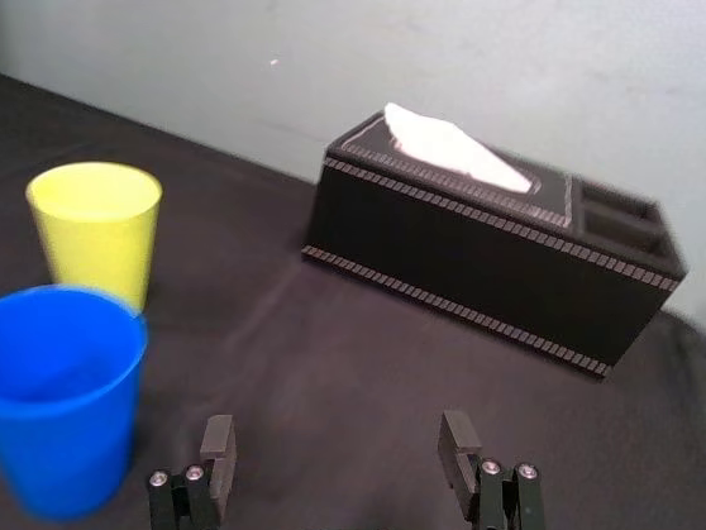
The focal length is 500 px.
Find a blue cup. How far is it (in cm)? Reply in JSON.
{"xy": [48, 392], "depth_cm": 22.0}
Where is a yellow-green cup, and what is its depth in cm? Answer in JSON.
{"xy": [98, 228], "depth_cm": 24.7}
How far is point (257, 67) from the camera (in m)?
0.748
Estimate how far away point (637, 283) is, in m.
0.304
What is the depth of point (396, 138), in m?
0.382
